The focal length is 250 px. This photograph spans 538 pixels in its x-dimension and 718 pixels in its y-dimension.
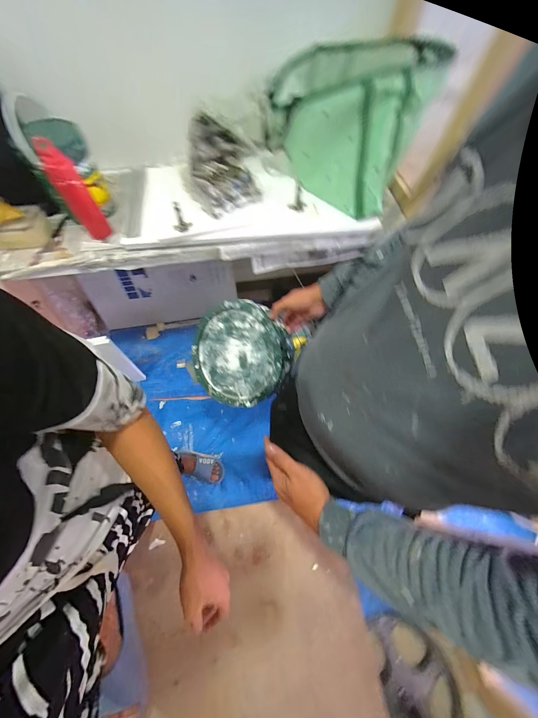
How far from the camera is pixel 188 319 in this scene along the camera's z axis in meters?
1.666

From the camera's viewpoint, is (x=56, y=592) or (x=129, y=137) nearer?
(x=56, y=592)

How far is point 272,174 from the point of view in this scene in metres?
0.913

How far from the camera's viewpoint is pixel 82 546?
367 mm

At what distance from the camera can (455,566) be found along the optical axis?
257mm

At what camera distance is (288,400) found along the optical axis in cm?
46.6

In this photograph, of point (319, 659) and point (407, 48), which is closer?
point (319, 659)

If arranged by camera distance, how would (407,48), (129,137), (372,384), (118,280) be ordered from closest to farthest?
(372,384) < (407,48) < (129,137) < (118,280)

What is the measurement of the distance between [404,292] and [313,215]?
2.474ft

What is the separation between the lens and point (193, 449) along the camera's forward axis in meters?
1.326

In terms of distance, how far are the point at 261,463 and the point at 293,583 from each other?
696mm

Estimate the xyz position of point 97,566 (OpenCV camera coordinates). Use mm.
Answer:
(-255, 307, 370)

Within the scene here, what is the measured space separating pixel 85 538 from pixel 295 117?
3.459 feet

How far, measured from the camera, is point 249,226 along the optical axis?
791 mm

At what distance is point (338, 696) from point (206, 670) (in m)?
0.280

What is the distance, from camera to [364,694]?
20.33 inches

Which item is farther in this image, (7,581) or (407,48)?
(407,48)

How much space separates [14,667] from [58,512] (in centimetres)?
16.8

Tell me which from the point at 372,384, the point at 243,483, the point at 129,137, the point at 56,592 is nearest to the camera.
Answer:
the point at 372,384

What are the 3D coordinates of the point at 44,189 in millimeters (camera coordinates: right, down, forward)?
(-673, -509, 750)

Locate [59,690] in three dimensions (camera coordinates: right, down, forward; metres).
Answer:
(-0.248, 0.392, 0.296)

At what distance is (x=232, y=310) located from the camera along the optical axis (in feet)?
2.366

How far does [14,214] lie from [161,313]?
89.9cm
